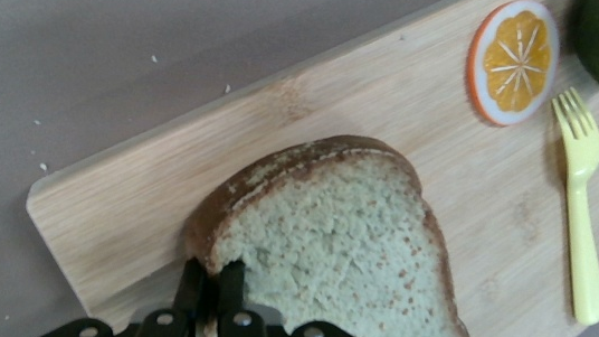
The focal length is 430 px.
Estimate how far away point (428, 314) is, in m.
0.177
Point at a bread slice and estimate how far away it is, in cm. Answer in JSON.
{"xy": [333, 230], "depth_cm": 15.9}
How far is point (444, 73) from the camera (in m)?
0.193
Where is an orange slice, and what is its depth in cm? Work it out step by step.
Position in the image: (514, 47)
Edges: (500, 124), (525, 0)
Apparent size = √((525 - 500)² + (124 - 0)²) = 126 px
Actual size ≈ 5.8 cm
Depth = focal length × actual size / apparent size = 430 × 5.8 / 126 = 19.8 cm
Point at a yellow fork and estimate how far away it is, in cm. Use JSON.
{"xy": [579, 128], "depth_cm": 22.2}
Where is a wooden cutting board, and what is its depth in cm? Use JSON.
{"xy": [110, 213], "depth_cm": 15.3}
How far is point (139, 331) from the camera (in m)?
0.114
